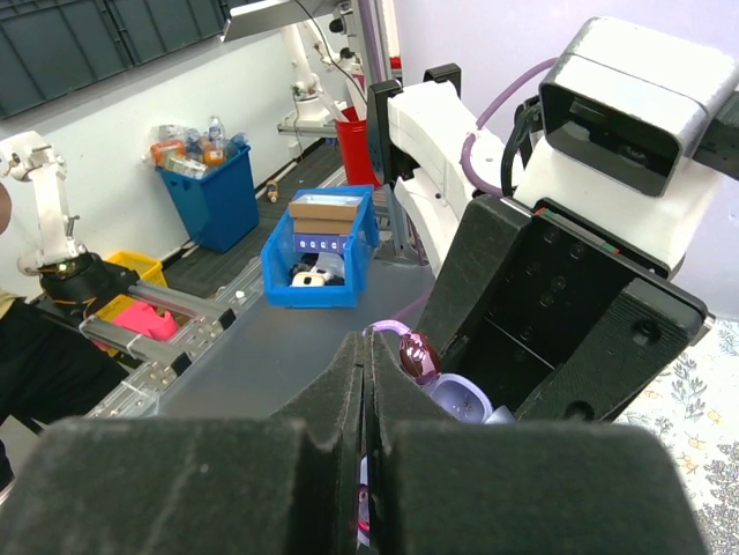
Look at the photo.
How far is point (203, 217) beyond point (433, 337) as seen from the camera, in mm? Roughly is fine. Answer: 2067 millimetres
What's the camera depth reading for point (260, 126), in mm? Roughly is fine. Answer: 2725 millimetres
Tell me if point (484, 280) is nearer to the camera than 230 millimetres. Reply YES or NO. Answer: YES
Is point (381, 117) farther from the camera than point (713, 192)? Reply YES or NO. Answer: YES
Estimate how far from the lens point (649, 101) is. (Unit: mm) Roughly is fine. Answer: 113 millimetres
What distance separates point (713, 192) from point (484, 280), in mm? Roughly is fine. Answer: 73 millimetres
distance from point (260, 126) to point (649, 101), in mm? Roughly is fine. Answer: 2855 millimetres
